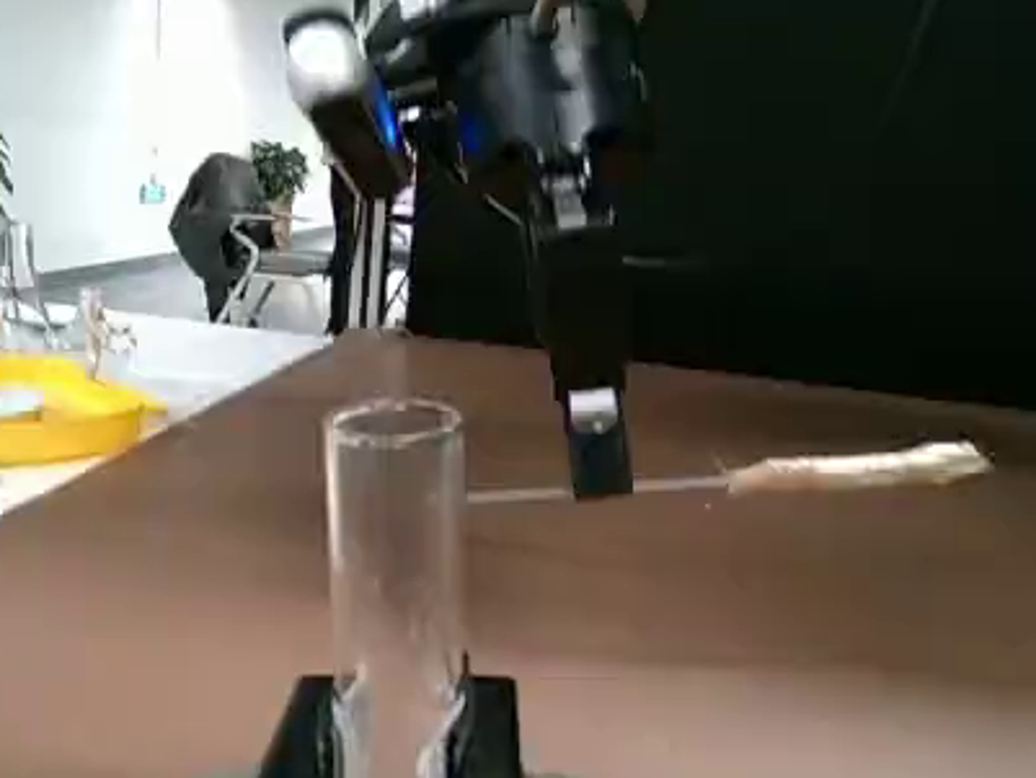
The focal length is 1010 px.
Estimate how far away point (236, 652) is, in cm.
45.6
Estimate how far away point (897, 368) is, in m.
1.193
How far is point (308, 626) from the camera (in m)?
0.488
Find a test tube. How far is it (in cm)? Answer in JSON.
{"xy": [396, 487], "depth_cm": 13.1}
